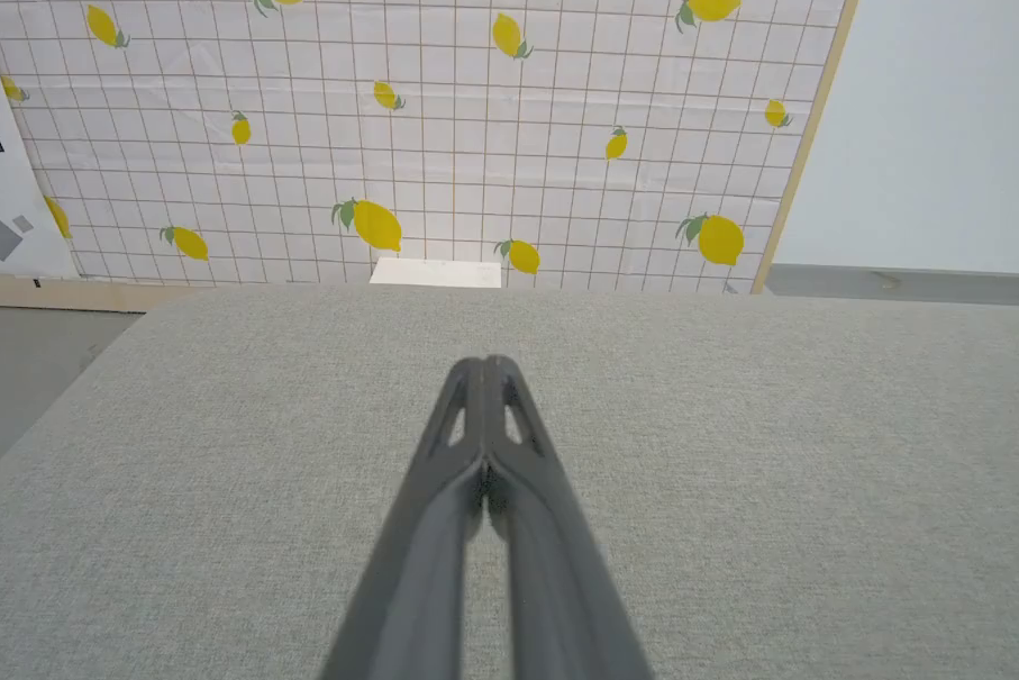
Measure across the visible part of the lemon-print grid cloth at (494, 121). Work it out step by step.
Actual size ≈ 125.9 cm
Edges: (18, 121), (806, 121)
Size in the image = 806 - 18 = 788 px
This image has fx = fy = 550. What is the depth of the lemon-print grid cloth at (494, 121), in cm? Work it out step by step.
Distance from the camera = focal length * actual size / size in the image = 550 * 125.9 / 788 = 87.9 cm
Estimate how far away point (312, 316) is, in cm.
43.8
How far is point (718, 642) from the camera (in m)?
0.218
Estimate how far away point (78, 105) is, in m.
0.867
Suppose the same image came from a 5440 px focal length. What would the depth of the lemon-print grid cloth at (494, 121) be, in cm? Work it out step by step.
Distance from the camera = focal length * actual size / size in the image = 5440 * 125.9 / 788 = 869.2 cm
